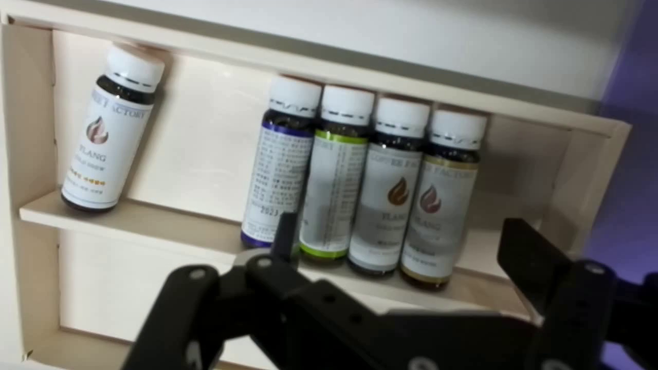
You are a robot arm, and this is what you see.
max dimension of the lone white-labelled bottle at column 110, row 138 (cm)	7.9
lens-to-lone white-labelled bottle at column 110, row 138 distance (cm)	17.1
